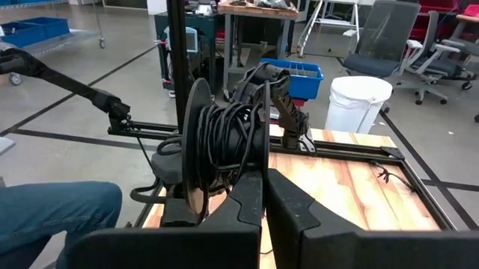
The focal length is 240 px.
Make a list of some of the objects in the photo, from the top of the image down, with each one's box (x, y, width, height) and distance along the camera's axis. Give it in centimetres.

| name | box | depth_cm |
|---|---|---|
| white step ladder | [297, 0, 62, 57] | 465.6 |
| metal wire cart | [0, 0, 106, 86] | 341.1 |
| gray office chair | [344, 0, 77, 78] | 265.8 |
| gray office chair | [395, 11, 77, 94] | 302.6 |
| blue plastic bin | [19, 17, 51, 22] | 355.9 |
| blue plastic bin | [1, 22, 46, 26] | 303.8 |
| blue plastic bin | [261, 58, 62, 42] | 208.8 |
| white trash bin | [325, 76, 68, 58] | 175.9 |
| wooden workbench | [143, 129, 296, 140] | 69.0 |

